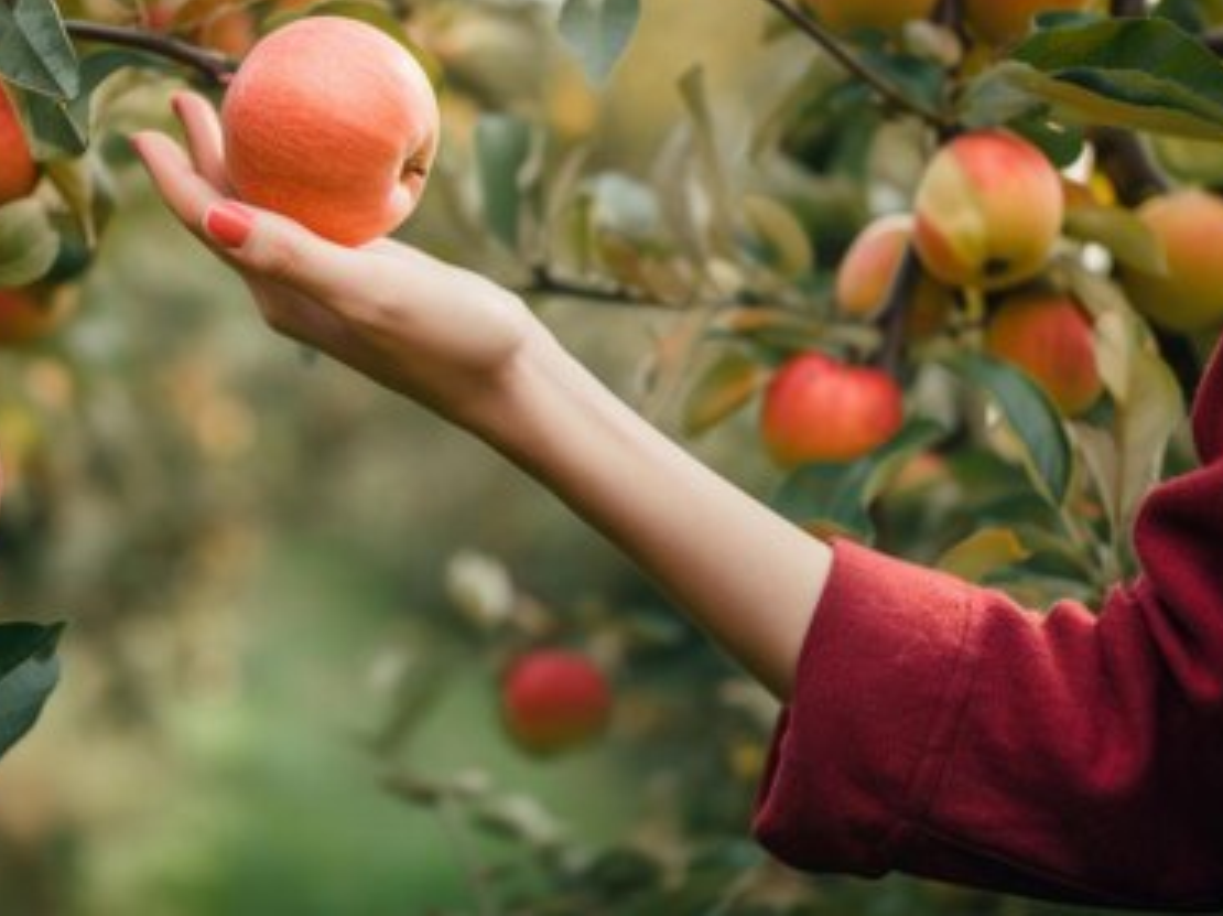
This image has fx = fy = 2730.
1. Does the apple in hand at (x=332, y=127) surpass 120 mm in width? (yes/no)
no
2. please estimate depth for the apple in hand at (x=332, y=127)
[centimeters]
96.5 cm
